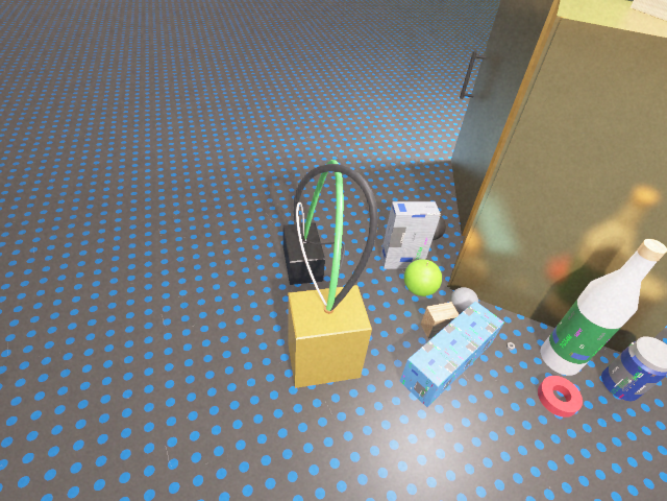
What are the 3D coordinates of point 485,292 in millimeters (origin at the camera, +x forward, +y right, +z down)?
(881, 323, 90)

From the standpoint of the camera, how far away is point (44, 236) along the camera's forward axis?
0.938 metres

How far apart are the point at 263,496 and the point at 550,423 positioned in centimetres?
49.2

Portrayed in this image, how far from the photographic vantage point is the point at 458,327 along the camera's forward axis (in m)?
0.750

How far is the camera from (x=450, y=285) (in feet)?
3.000

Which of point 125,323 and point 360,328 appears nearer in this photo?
point 360,328

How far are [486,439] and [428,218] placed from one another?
416 mm

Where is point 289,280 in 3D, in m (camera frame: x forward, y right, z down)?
(0.889, -0.095, 0.064)

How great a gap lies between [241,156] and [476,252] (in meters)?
0.751

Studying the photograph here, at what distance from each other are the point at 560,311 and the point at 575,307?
123mm

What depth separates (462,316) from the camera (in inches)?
30.22

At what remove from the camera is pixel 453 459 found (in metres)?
0.656

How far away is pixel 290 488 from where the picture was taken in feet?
1.998

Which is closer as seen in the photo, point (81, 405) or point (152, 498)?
point (152, 498)

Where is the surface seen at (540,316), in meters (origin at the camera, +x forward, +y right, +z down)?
(0.859, 0.429, 0.137)

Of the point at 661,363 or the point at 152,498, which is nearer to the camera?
the point at 152,498

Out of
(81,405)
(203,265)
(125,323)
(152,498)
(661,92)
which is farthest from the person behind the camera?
(203,265)

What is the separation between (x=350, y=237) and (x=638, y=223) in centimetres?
56.7

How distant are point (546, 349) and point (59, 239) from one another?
105.6 centimetres

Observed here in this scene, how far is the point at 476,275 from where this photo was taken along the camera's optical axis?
86.1 cm

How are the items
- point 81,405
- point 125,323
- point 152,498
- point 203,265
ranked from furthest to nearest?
point 203,265, point 125,323, point 81,405, point 152,498

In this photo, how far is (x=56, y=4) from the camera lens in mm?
2111

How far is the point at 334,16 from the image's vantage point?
91.96 inches
